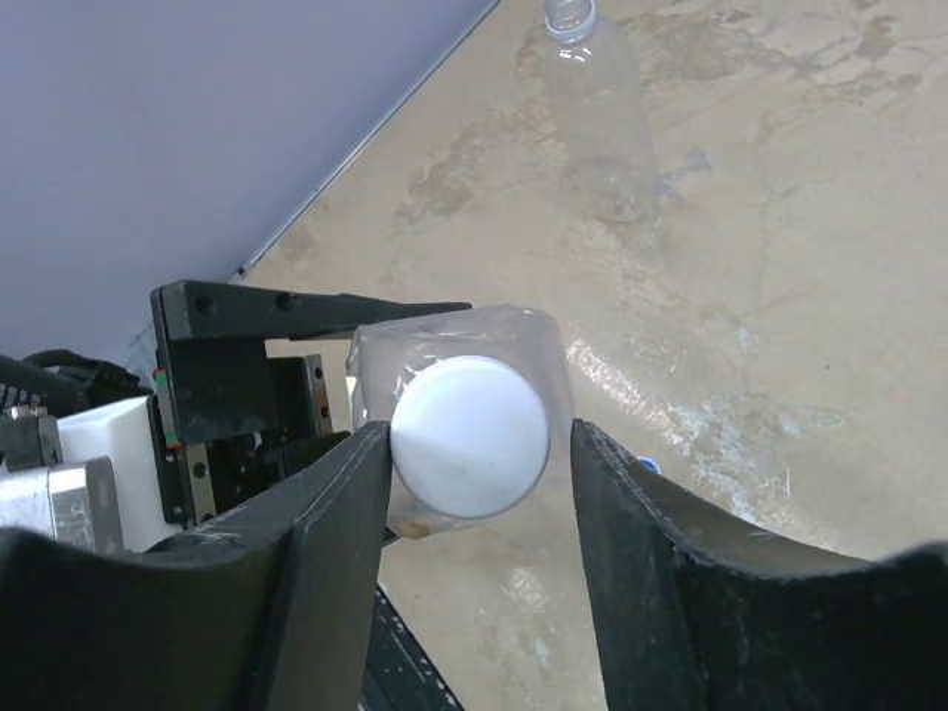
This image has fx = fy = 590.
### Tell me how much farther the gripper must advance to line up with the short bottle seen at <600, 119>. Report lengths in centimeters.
31.4

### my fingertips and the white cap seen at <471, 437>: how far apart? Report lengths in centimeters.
1.4

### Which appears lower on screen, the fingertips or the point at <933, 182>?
the fingertips

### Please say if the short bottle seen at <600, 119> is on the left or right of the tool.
right

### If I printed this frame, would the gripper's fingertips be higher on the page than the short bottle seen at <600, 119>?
no

